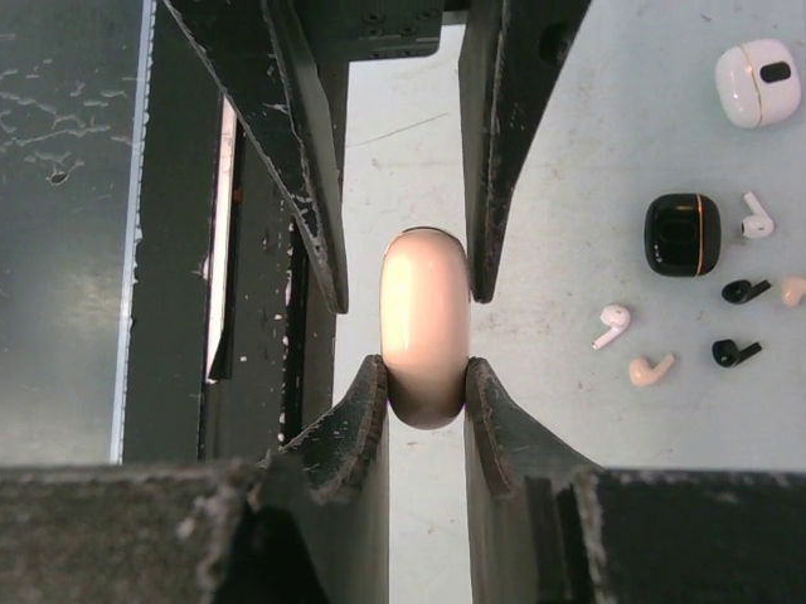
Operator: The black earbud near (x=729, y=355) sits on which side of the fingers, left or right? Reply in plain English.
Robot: Looks like right.
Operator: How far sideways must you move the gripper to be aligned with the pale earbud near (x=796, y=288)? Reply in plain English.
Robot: Close to 22.7 cm to the right.
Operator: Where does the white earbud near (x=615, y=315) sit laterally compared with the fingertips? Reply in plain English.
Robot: From here, 11.7 cm to the right.
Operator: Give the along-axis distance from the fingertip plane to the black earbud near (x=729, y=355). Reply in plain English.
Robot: 10.9 cm in the pointing direction.
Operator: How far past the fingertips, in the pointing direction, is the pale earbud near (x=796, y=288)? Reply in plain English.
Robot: 13.8 cm along the approach axis.
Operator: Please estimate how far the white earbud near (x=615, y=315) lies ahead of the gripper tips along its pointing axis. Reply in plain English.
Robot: Something like 13.2 cm.
